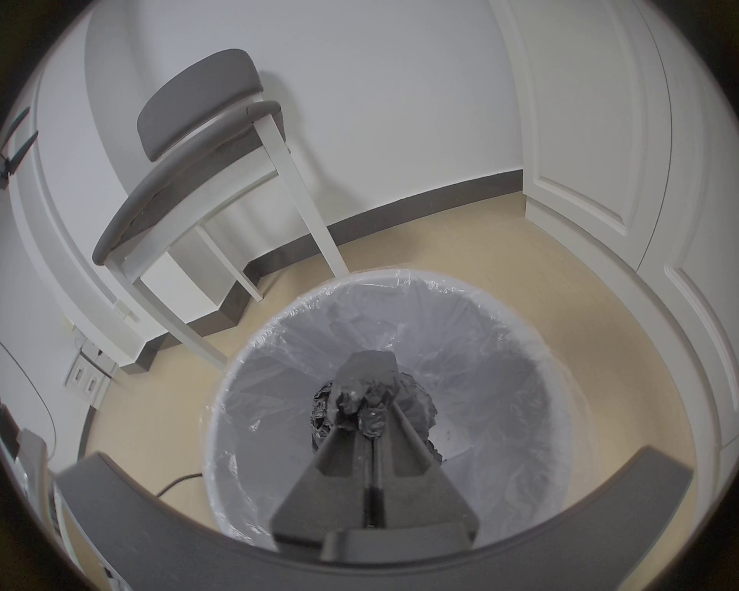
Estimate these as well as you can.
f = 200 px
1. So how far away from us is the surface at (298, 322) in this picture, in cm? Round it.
18
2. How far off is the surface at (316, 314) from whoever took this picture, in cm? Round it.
18
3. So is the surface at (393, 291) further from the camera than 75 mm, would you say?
Yes
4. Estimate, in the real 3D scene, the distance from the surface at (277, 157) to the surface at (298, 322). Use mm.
216
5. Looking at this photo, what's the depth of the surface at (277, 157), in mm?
214
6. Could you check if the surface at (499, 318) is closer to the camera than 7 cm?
No
